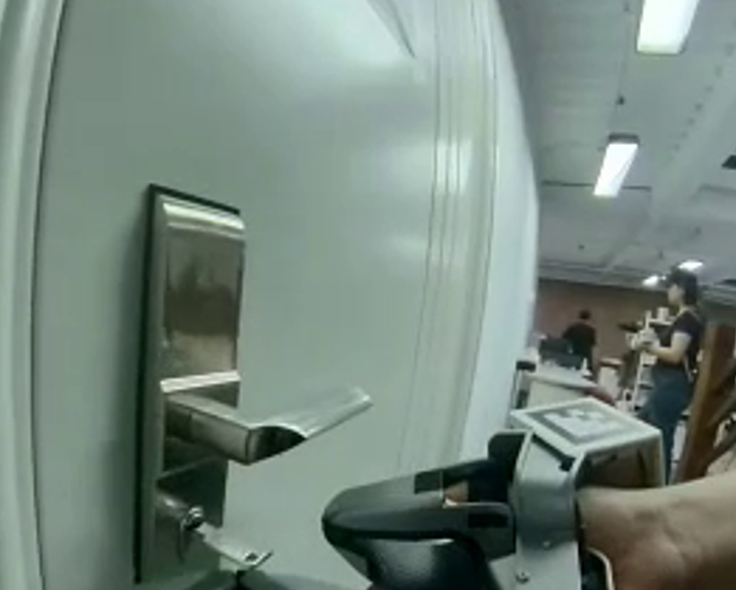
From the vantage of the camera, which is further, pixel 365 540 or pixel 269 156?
pixel 269 156

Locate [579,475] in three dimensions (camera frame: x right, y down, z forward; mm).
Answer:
(110, 85, 205)

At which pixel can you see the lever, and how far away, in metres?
[232,430], 0.202 metres

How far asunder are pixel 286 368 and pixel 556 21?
2.468 meters

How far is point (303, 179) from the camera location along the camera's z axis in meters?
0.339

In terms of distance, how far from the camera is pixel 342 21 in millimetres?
394

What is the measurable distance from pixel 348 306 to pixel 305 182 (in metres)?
0.138

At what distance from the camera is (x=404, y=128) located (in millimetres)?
552

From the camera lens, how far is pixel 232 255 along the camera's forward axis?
0.249m

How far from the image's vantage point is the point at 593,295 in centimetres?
455.2

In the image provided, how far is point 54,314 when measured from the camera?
0.149 m

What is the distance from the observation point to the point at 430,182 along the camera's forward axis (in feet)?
2.170

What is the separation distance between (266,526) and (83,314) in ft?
0.830

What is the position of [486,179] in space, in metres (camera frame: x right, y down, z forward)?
(0.275, -0.264, 1.022)

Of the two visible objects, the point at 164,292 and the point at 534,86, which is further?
the point at 534,86

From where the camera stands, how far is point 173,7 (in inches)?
8.11

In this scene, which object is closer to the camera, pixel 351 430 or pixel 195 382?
pixel 195 382

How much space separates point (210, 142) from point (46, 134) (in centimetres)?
10.6
